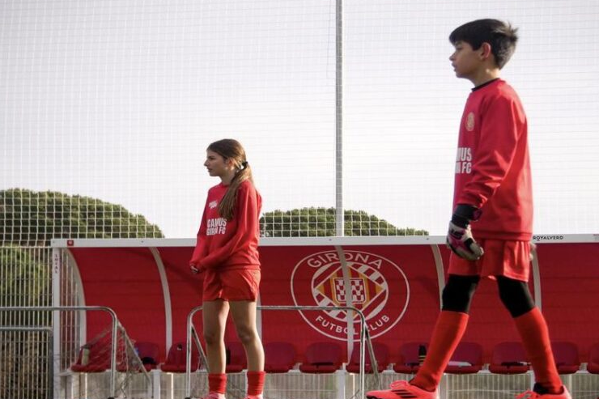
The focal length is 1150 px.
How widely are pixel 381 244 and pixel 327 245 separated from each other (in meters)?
0.80

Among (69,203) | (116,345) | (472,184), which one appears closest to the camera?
(472,184)

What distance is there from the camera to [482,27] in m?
5.58

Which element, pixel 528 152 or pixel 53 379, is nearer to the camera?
pixel 528 152

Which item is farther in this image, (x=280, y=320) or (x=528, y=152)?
(x=280, y=320)

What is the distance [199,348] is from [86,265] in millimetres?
2140

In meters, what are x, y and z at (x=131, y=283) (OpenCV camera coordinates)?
(-2.04, 1.02, 14.00)

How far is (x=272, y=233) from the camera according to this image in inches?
603

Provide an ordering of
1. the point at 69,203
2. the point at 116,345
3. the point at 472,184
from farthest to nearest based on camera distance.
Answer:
the point at 69,203 > the point at 116,345 > the point at 472,184

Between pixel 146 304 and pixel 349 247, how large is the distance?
8.91ft

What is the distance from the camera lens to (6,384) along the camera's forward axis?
44.8 feet

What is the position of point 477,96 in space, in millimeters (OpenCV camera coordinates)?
(838, -485, 5384)

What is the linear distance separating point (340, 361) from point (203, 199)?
10.6ft

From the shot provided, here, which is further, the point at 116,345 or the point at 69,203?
the point at 69,203

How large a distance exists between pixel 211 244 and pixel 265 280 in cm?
622

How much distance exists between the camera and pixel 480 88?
17.8 feet

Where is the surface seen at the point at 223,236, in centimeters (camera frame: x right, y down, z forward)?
(-50, 24, 745)

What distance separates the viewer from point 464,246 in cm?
502

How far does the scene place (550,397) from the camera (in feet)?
17.1

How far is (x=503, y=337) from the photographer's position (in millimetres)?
13366

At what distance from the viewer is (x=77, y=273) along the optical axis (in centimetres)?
1399

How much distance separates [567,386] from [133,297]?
530 cm

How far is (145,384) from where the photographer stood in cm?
1380
